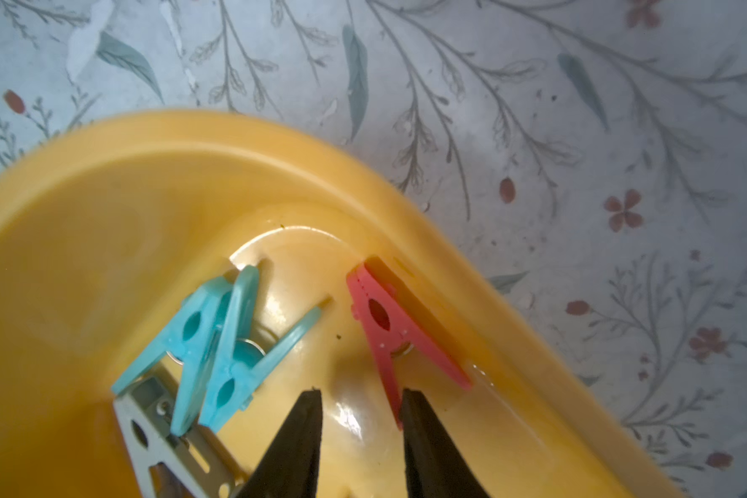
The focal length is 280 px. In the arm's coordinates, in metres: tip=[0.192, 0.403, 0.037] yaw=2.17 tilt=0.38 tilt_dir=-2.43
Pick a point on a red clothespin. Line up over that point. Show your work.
Red clothespin: at (390, 333)
Where the gripper would land: (363, 385)
Gap right in the image: about 0.009 m
Gap up in the image: about 0.023 m
Image right, in the arm's axes = (cos(yaw), sin(yaw)) = (cos(2.17), sin(2.17)) = (-0.564, 0.826)
Image up, in the arm's axes = (-sin(yaw), cos(yaw)) = (-0.826, -0.564)
Move = gap right * image right + gap up * image up = 0.009 * (-0.564, 0.826) + 0.023 * (-0.826, -0.564) = (-0.024, -0.006) m
New position = tip + move = (0.192, 0.403) + (-0.024, -0.006) = (0.168, 0.397) m
Length of the move = sqrt((-0.024)^2 + (-0.006)^2) = 0.025 m
Lined up to begin with (within 0.02 m)? 0.025 >= 0.02, so no
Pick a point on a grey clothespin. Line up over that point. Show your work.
Grey clothespin: at (164, 442)
Where the gripper would land: (363, 385)
Gap right in the image: about -0.072 m
Gap up in the image: about -0.017 m
Image right, in the arm's axes = (cos(yaw), sin(yaw)) = (cos(2.17), sin(2.17)) = (-0.564, 0.826)
Image up, in the arm's axes = (-sin(yaw), cos(yaw)) = (-0.826, -0.564)
Move = gap right * image right + gap up * image up = -0.072 * (-0.564, 0.826) + (-0.017) * (-0.826, -0.564) = (0.055, -0.050) m
New position = tip + move = (0.192, 0.403) + (0.055, -0.050) = (0.247, 0.353) m
Length of the move = sqrt(0.055^2 + (-0.050)^2) = 0.074 m
Lined up to begin with (within 0.02 m)? 0.074 >= 0.02, so no
